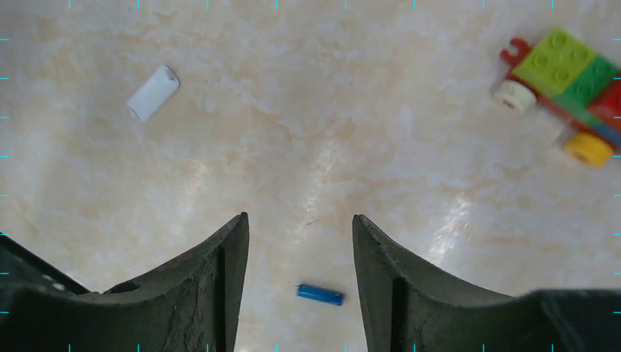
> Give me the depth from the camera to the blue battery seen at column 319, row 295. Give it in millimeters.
308 millimetres
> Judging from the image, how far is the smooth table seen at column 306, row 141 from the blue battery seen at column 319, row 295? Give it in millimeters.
140 millimetres
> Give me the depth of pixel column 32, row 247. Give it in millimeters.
387 millimetres
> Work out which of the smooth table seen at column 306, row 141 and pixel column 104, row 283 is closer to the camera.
the smooth table seen at column 306, row 141
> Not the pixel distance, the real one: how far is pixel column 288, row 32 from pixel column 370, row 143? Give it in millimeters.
126 millimetres
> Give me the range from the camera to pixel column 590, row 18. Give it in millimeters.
256 millimetres
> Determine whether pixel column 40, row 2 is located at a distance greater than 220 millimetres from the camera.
yes
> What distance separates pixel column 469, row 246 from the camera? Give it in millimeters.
283 millimetres
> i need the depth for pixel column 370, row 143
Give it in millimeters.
297 millimetres
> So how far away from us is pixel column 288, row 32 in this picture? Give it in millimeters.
308 millimetres
